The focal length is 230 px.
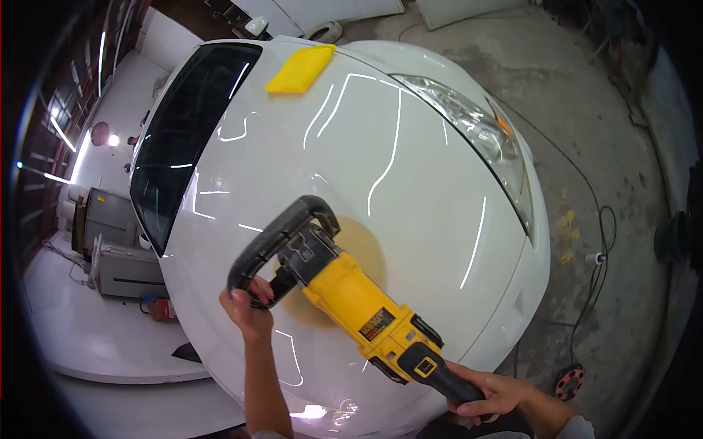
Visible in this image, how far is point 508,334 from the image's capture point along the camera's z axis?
0.474m

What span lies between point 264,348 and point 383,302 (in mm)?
201

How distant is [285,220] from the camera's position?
23.8cm

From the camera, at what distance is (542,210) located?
19.53 inches

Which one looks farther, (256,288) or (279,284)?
(279,284)

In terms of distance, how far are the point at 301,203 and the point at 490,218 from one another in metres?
0.772

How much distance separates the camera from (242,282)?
230mm

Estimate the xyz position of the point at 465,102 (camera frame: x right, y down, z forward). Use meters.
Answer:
(0.287, -0.323, 0.517)

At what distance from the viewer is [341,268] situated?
282mm

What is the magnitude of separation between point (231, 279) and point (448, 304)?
941 millimetres

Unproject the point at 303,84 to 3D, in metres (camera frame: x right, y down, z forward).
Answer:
(-0.171, -0.391, 0.554)

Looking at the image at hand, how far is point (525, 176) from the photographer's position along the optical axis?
49.1 cm

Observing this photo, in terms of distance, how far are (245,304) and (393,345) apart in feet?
0.596

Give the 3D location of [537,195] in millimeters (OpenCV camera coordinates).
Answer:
(497, -64, 493)

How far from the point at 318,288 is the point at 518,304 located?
1.736 ft

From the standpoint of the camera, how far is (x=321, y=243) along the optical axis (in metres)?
0.307

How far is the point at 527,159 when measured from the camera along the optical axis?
50.0cm

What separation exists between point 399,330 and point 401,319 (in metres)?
0.016

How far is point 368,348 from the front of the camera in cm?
24.8
